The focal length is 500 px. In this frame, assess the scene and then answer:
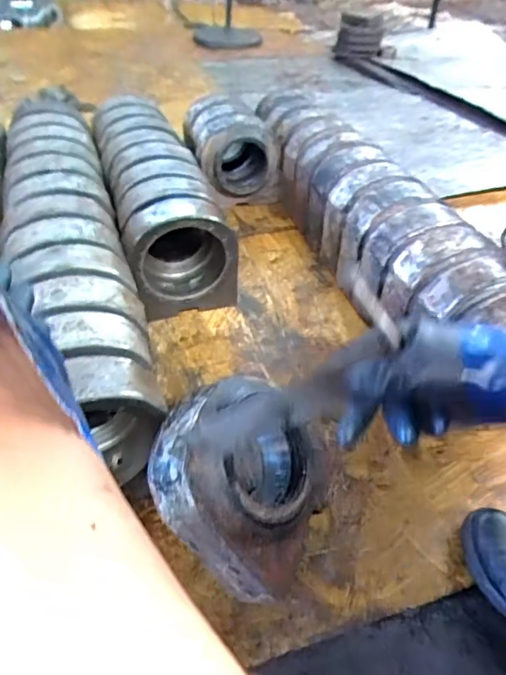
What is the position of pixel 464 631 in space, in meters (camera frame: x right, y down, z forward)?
(0.273, 0.380, 0.652)

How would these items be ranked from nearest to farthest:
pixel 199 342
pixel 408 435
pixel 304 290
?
pixel 408 435, pixel 199 342, pixel 304 290

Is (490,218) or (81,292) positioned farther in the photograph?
(490,218)

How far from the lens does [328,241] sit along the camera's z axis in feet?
4.197

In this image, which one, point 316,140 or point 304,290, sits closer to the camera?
point 304,290

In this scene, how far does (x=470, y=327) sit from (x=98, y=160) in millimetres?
1152

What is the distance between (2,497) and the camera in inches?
6.40

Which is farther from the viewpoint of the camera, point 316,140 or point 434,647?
point 316,140

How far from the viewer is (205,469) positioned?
0.567 m

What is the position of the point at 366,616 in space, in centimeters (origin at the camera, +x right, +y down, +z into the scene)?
(14.8, 36.3, 65.7)

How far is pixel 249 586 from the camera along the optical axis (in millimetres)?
615

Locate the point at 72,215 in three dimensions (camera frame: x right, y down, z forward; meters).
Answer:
(-0.349, -0.234, 0.972)

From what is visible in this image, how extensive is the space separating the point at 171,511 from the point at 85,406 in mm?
163

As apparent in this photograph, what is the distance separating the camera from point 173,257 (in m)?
1.200

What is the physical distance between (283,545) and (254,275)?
0.763 metres

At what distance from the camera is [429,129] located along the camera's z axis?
228.0 centimetres

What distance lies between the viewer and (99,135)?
55.28 inches

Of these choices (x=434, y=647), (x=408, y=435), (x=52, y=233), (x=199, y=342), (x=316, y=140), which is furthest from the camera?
(x=316, y=140)

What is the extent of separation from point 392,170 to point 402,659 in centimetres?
97.6

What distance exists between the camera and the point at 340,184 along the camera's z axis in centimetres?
119.8

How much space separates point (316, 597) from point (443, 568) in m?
0.189

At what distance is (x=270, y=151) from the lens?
1466 mm

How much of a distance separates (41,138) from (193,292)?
58.6cm
